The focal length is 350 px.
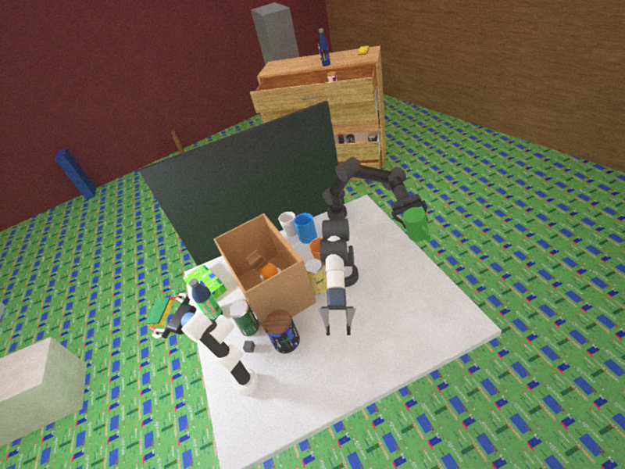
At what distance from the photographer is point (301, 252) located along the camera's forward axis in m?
1.43

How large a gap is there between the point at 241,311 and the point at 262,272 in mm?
155

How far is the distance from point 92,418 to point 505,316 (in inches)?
87.04

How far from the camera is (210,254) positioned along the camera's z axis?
1876 mm

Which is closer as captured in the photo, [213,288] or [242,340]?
[242,340]

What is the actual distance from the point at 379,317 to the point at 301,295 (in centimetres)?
26.0

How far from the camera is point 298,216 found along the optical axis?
144.2cm

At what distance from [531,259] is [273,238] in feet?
5.21

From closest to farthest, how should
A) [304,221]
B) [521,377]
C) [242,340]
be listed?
[242,340], [304,221], [521,377]

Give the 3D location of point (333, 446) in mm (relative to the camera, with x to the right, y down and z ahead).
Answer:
(94, 924, 1543)

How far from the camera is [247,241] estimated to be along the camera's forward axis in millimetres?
1318

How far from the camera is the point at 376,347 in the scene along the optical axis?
1.07 metres

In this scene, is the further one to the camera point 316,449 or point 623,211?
point 623,211

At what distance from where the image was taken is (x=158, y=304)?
43.24 inches

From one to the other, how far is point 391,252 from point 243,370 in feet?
2.20

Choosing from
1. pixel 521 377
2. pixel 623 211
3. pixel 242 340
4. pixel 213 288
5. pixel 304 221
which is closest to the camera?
pixel 242 340

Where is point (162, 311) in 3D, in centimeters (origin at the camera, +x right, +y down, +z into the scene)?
(-45.1, 23.2, 106.9)

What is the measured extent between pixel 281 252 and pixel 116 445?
4.369 ft

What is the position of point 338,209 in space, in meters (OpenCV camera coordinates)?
(0.110, -0.107, 1.495)

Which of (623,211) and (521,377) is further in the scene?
(623,211)

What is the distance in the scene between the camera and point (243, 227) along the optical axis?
1273 mm

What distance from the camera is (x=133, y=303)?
7.864ft

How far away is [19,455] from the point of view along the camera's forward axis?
1.78 meters
